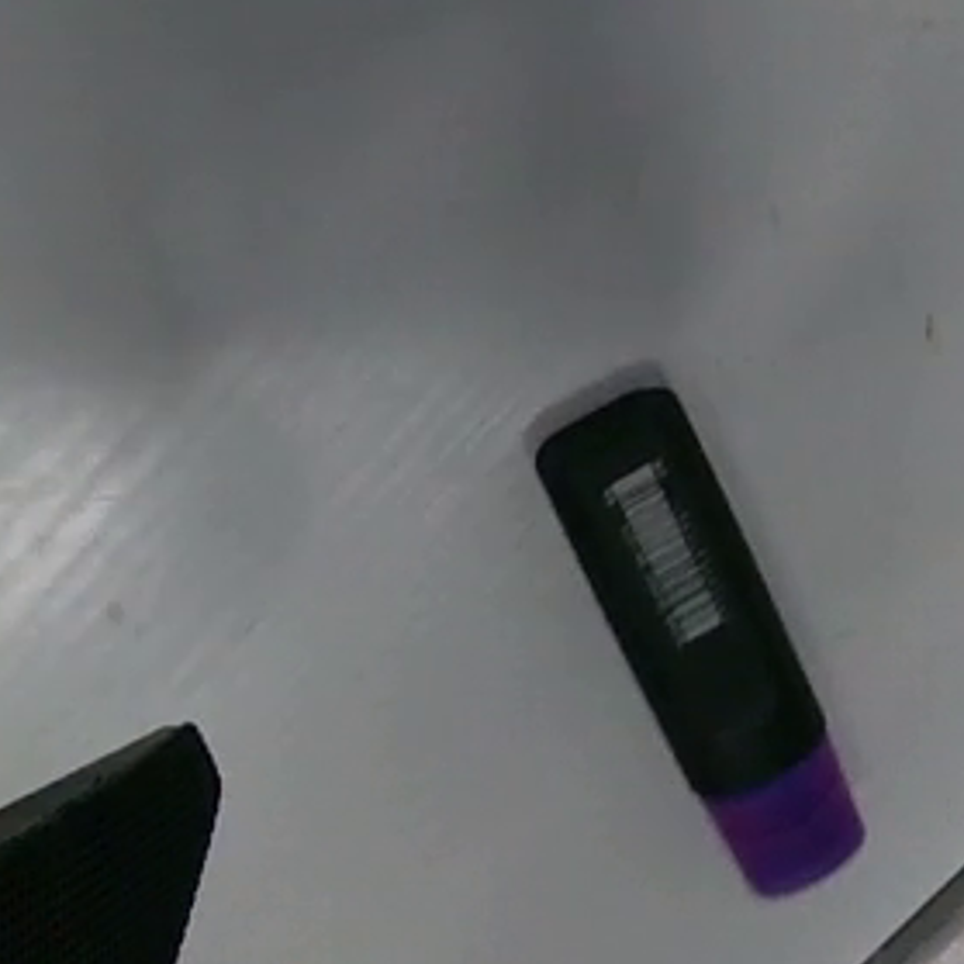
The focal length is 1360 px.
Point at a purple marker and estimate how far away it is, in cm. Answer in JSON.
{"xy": [665, 554], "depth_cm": 20.5}
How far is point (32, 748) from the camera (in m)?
0.199
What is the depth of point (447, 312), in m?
0.184
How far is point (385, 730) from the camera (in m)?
0.219
